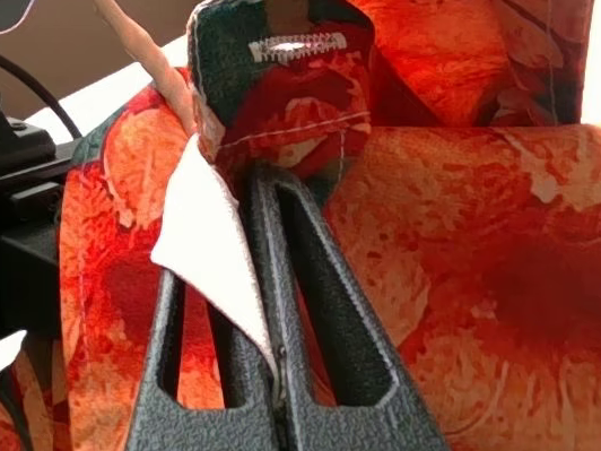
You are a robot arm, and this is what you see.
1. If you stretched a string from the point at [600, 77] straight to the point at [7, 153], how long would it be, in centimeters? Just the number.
58.6
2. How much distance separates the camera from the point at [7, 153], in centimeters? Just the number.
20.8
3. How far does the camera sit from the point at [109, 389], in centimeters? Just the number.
15.2
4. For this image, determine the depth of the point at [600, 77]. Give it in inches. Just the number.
26.5
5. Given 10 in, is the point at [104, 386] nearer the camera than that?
yes
